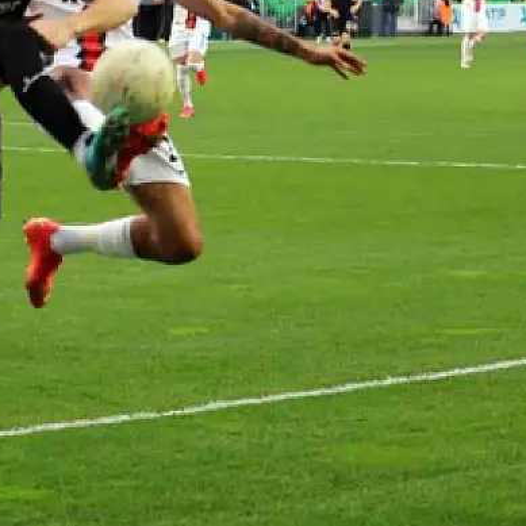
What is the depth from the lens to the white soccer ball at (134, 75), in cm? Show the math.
Edge pixels: (91, 81), (176, 81)
Actual size across the view ~ 28.7 cm
Size in the image = 176 - 91 = 85 px
Focal length ~ 2300 px
Depth = focal length * actual size / size in the image = 2300 * 28.7 / 85 = 776.6 cm
